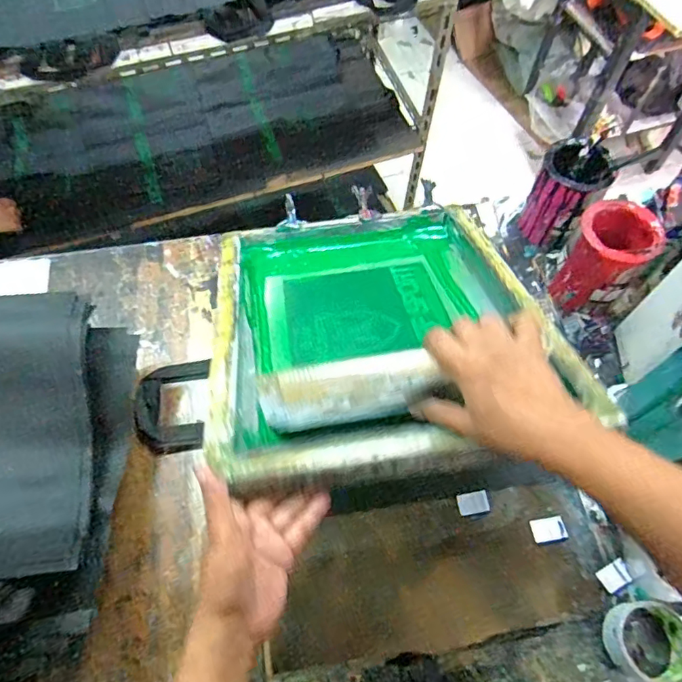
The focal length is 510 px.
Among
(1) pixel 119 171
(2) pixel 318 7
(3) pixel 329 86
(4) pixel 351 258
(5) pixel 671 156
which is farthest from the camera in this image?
(5) pixel 671 156

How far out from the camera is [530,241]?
34.69 inches

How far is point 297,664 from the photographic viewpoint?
23.96 inches

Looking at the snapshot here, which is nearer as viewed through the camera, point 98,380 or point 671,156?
point 98,380

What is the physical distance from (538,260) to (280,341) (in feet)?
1.542

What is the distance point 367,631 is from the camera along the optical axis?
0.626 meters

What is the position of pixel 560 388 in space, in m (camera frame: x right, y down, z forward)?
(0.185, 0.040, 0.432)

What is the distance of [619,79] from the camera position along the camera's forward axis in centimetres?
167.1

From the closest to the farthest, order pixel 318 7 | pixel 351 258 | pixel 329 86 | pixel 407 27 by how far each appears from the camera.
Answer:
pixel 351 258 → pixel 318 7 → pixel 329 86 → pixel 407 27

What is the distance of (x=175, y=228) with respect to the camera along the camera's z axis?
1.520m

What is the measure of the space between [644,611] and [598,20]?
5.801 feet

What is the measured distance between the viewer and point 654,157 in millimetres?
2114

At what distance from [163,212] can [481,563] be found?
1285mm

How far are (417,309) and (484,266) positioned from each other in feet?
0.463

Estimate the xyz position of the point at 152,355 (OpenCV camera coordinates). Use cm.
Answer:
(-29.5, 2.3, 80.4)

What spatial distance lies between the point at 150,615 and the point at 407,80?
264.2 cm

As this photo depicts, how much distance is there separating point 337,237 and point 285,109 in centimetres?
89.6

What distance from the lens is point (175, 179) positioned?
4.920 feet

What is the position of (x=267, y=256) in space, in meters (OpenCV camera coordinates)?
(-0.121, -0.138, 0.840)

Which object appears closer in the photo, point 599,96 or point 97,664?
point 97,664

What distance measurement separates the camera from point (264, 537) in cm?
45.9

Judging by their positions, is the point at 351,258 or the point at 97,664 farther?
the point at 351,258

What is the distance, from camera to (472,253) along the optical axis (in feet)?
2.637
